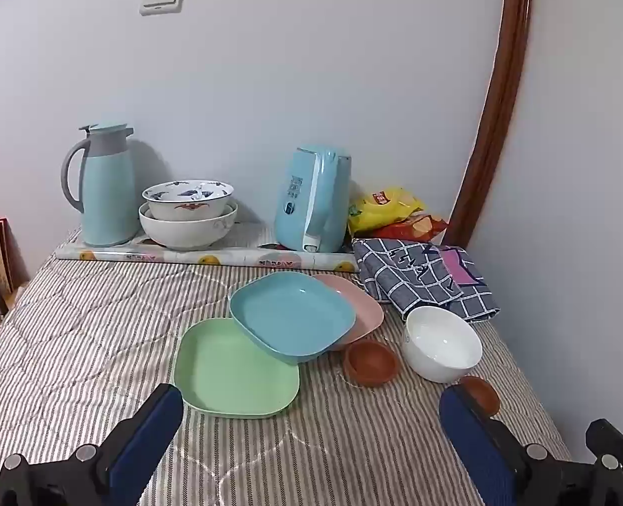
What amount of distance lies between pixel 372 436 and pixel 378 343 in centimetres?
13.0

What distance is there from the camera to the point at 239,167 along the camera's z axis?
64.6cm

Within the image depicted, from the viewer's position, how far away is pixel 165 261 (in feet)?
1.639

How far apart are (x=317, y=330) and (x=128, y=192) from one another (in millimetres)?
452

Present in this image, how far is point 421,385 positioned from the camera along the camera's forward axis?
0.371m

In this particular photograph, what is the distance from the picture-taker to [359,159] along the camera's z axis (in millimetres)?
686

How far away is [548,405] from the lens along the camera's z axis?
0.434 metres

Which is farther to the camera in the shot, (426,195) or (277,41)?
(426,195)

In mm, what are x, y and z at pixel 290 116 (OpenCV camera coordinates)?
(-44, -295, 613)

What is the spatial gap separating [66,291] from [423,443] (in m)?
0.579

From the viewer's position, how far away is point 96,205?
47.4 centimetres

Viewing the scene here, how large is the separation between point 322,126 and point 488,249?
50.6 centimetres

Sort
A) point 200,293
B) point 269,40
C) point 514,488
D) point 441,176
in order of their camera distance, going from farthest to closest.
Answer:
point 441,176 > point 269,40 > point 200,293 > point 514,488

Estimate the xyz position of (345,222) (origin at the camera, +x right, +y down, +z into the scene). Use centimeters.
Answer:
(6.7, -6.2, 61.4)

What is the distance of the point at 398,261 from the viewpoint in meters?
0.550

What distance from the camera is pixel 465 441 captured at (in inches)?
3.04

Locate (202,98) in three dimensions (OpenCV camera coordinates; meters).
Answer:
(-0.223, -0.330, 0.555)

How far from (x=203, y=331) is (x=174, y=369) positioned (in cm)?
7.6

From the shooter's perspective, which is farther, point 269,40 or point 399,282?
point 269,40

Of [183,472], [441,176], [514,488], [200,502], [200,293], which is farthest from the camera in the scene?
[441,176]

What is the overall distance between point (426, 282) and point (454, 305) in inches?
2.79

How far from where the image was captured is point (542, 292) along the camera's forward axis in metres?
0.515

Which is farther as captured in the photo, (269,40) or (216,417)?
(269,40)
